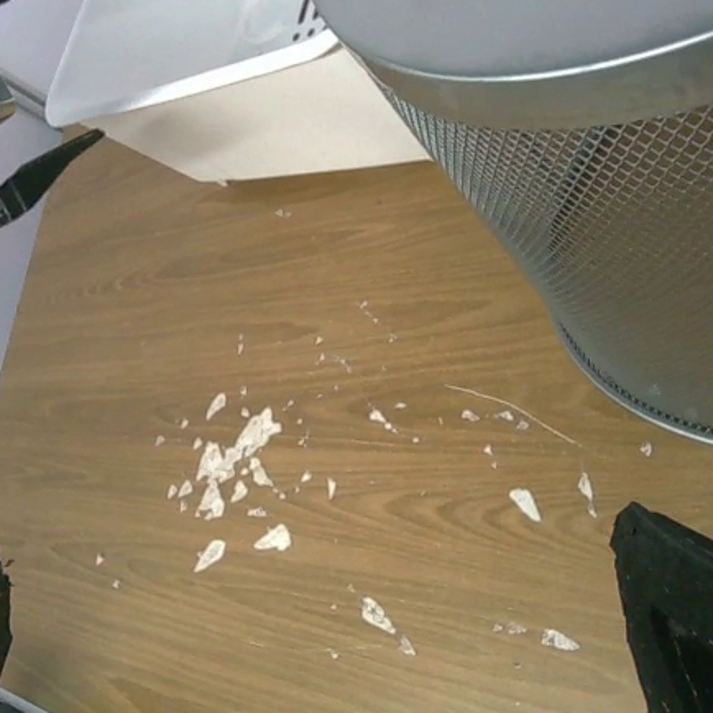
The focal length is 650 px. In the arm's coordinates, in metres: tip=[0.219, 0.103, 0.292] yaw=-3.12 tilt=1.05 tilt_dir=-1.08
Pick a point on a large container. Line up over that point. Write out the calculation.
Large container: pixel (621, 92)
Spot straight below the gripper: (684, 598)
Offset right in the picture: about 0.053 m, after correcting for the viewing angle (in raw pixels, the point is left of the landing spot)
Offset up in the picture: about 0.075 m
Picture right, in the arm's axes = (cos(yaw), sin(yaw)) = (cos(-3.12), sin(-3.12)) = (-1.000, -0.022)
Picture up, in the arm's axes = (-sin(yaw), cos(yaw)) = (0.022, -1.000)
Move = offset right * picture right + offset up * picture up = 0.053 * (-1.000, -0.022) + 0.075 * (0.022, -1.000) = (-0.051, -0.076) m
New position = tip + move = (0.219, 0.103) + (-0.051, -0.076) = (0.168, 0.027) m
Length of the move = sqrt((-0.051)^2 + (-0.076)^2) = 0.092 m
Lined up before the move (within 0.02 m)? 0.092 >= 0.02, so no
